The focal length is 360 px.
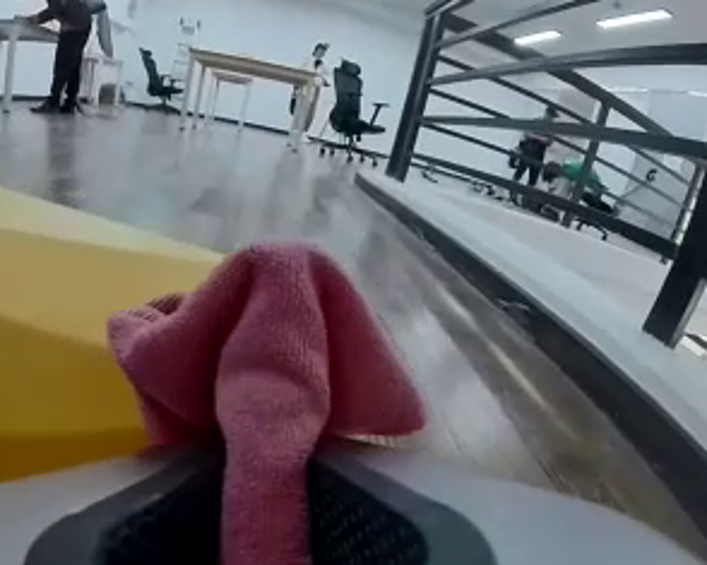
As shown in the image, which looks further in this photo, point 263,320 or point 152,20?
point 152,20

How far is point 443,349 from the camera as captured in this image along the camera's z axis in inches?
21.30

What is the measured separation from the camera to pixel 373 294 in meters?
0.652

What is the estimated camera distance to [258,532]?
0.252 feet

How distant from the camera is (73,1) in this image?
1815 millimetres

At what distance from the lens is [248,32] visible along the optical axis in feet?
15.916

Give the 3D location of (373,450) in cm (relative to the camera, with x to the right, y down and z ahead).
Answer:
(0.6, 4.4, 9.2)

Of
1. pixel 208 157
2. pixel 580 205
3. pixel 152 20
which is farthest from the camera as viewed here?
pixel 152 20

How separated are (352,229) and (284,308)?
3.157ft

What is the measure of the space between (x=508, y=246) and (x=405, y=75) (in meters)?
5.705

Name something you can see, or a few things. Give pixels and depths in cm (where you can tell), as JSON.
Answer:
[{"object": "dark railing", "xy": [693, 121]}, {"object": "cloth", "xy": [260, 357], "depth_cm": 8.6}]

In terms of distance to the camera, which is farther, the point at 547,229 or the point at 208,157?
the point at 547,229

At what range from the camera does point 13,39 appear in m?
1.632

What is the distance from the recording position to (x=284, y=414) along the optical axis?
0.279ft

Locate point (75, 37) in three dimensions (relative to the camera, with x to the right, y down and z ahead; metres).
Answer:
(-2.184, -2.034, 2.014)

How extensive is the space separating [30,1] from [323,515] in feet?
15.788

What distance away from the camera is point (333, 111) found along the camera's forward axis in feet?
12.721

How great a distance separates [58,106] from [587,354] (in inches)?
147.44
